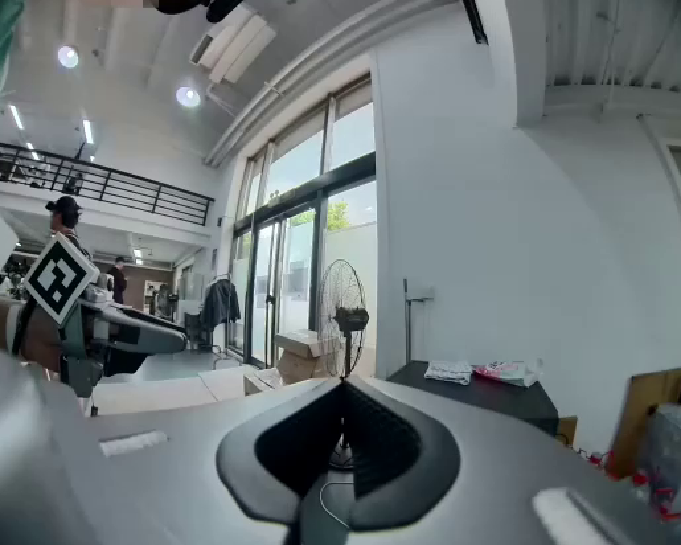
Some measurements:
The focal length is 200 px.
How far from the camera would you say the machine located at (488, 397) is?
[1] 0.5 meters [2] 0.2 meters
[1] 0.5 meters
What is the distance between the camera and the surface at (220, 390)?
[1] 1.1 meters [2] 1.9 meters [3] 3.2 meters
[2] 1.9 meters
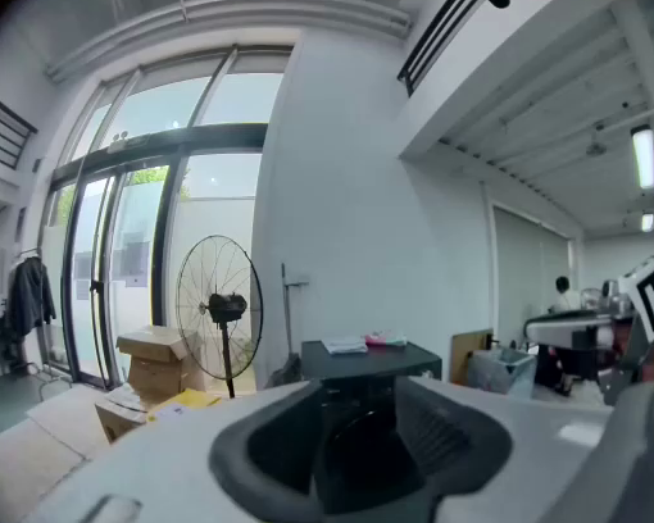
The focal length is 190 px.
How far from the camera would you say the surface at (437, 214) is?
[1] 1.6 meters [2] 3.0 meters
[1] 1.6 meters
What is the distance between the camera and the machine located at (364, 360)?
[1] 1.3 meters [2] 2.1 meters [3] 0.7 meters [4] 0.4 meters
[3] 0.7 meters
